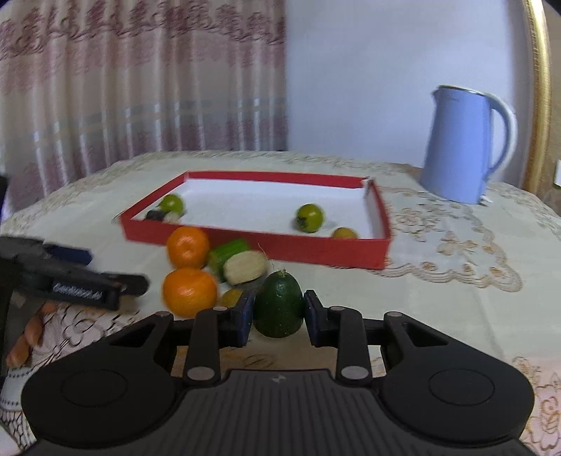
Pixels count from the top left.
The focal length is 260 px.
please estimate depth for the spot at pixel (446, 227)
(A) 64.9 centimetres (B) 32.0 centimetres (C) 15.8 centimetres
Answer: (B) 32.0 centimetres
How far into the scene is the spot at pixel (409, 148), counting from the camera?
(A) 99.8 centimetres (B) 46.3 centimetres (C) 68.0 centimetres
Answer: (A) 99.8 centimetres
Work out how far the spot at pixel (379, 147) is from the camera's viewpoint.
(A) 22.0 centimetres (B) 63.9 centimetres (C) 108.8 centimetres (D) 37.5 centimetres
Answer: (C) 108.8 centimetres
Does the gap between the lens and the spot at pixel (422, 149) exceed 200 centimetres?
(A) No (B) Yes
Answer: (A) No
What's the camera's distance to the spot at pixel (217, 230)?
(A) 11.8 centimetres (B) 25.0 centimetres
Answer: (B) 25.0 centimetres
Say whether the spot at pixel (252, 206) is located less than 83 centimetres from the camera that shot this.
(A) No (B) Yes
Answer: (B) Yes
